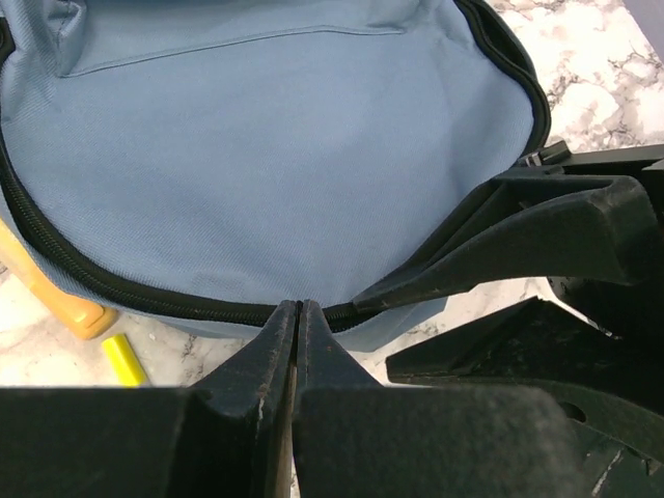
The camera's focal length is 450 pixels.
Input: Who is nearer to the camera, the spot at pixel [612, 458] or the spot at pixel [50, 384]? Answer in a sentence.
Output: The spot at pixel [50, 384] is nearer.
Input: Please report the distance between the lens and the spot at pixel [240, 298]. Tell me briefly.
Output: 18.6 cm, roughly.
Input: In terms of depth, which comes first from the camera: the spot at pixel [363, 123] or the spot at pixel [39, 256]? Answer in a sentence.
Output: That would be the spot at pixel [39, 256].
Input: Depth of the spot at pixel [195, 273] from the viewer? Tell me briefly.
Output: 18.7 cm from the camera.
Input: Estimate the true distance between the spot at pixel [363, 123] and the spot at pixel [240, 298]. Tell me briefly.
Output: Roughly 13.7 cm in a straight line.
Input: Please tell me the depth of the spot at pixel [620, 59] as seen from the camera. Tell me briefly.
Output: 50.3 cm.
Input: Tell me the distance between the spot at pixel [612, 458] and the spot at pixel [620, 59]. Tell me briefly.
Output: Around 41.5 cm, point to point.
